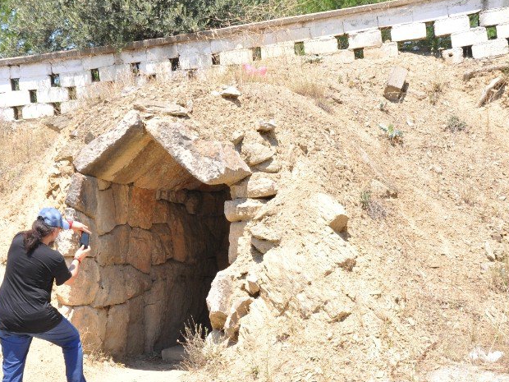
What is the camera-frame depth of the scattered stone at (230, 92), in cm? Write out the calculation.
Opposite edges: (219, 93), (241, 93)
True span across the view ≈ 27.3 cm
Span in the image = 241 - 219 = 22 px
Focal length ≈ 650 px
Depth = focal length × true span / span in the image = 650 × 27.3 / 22 = 806.6 cm
